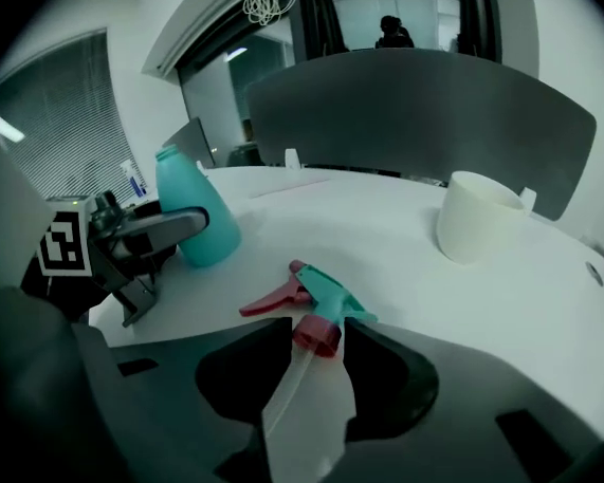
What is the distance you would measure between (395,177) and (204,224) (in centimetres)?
35.0

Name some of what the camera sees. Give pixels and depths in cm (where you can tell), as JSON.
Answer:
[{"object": "clear dip tube", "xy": [292, 397]}, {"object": "red collar", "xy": [319, 334], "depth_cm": 9.2}]

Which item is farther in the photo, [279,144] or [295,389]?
[279,144]

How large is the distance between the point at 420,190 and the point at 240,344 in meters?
0.334

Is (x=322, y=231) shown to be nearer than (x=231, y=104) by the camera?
Yes

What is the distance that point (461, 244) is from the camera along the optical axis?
11.2 centimetres

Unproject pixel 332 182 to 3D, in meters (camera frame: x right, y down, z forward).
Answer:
(0.062, -0.122, 0.313)

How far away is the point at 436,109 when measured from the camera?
164 mm

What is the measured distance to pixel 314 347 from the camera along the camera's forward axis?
0.323 feet

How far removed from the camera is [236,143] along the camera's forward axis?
1588 millimetres

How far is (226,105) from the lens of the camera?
130.4cm

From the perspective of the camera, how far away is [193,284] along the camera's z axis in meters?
0.174

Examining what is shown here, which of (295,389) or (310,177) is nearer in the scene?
(295,389)

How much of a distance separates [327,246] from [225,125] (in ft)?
6.367

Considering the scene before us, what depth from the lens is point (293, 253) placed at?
0.604 feet

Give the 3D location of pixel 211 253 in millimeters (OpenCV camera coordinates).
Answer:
(-109, 14, 180)

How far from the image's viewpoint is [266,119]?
1.202ft

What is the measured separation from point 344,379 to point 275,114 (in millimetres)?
493
